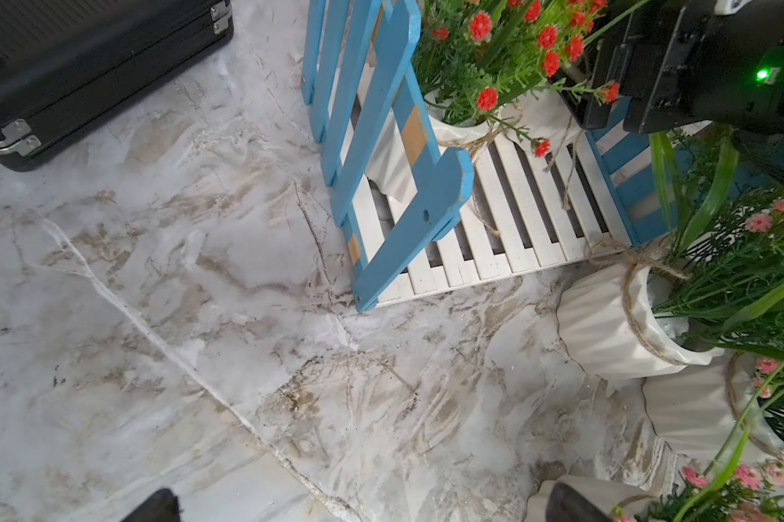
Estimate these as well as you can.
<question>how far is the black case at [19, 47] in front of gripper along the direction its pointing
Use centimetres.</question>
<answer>19.4 centimetres</answer>
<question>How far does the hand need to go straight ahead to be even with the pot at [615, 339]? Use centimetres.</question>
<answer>17.2 centimetres</answer>
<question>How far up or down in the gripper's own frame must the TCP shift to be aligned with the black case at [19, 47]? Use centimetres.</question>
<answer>up 11.6 centimetres</answer>
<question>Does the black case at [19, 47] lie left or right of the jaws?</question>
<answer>left</answer>
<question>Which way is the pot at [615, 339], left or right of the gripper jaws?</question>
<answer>right</answer>
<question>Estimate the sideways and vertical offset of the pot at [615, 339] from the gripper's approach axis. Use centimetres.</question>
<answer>right 19.3 centimetres and down 6.4 centimetres</answer>
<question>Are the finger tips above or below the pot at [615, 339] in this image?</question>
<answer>below</answer>
